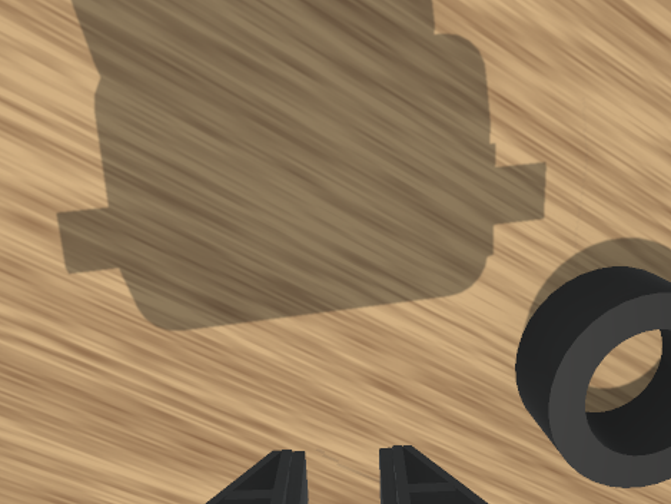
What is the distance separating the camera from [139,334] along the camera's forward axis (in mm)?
137

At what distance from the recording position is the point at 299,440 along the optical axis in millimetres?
148

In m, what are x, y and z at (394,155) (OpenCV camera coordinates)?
(0.013, -0.022, 0.131)

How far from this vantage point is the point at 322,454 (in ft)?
0.493

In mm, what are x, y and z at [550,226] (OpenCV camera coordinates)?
(52, -6, 139)

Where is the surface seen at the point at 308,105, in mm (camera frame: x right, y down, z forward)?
(-6, -32, 126)

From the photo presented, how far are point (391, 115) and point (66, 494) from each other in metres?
0.117

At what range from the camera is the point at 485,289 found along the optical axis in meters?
0.142

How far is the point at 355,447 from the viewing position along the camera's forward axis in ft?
0.494

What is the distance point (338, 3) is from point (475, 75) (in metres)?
0.034

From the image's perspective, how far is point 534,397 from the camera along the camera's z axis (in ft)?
0.456

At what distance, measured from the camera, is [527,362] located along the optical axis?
0.142 m

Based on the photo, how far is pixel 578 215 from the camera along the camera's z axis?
139 mm

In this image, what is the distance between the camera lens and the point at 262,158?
128mm
